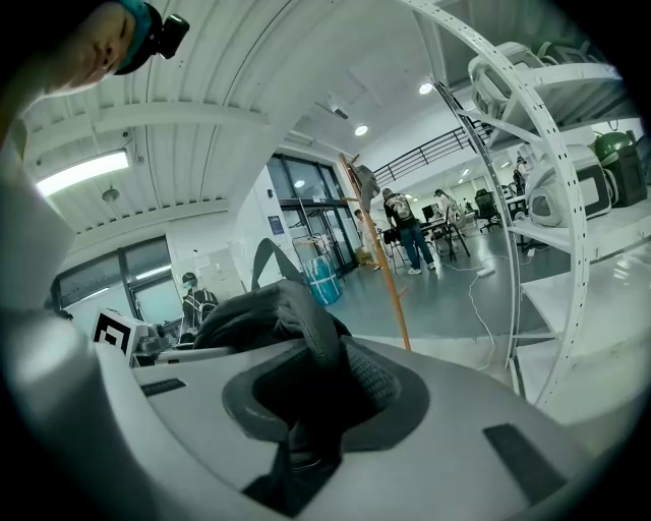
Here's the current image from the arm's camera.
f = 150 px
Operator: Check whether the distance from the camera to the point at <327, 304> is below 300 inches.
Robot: Yes.
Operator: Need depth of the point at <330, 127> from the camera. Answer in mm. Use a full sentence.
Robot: The range from the camera to the point at <330, 127> is 4202 millimetres.
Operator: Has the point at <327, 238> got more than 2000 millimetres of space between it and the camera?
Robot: Yes.
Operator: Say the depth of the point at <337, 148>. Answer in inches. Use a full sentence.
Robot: The depth of the point at <337, 148> is 211.6 inches.
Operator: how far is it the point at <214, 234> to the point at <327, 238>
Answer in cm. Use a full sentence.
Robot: The point at <214, 234> and the point at <327, 238> sit about 318.8 centimetres from each other.
